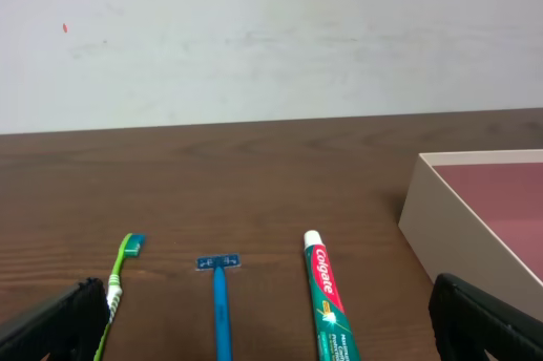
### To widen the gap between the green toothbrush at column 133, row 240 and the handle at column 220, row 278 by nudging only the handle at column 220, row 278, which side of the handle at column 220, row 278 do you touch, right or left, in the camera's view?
left

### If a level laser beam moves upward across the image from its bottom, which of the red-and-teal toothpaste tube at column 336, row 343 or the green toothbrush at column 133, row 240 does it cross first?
the red-and-teal toothpaste tube

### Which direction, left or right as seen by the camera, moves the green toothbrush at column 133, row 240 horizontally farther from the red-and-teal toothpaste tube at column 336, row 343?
left

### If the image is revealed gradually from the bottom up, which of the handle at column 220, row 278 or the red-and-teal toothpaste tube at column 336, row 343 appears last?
the handle

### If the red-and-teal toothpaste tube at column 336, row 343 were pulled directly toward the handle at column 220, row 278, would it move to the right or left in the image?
left

